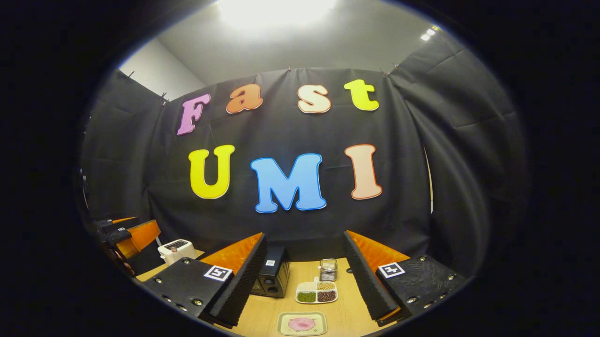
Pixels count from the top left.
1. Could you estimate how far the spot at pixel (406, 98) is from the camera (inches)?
26.3 inches
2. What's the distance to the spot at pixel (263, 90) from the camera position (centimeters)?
74.3 centimeters
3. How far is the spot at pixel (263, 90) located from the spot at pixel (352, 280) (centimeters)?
119.1 centimeters
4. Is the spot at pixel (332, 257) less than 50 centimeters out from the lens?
no
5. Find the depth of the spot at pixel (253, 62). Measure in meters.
1.131 meters
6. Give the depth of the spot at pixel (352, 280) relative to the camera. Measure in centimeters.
44.7 centimeters
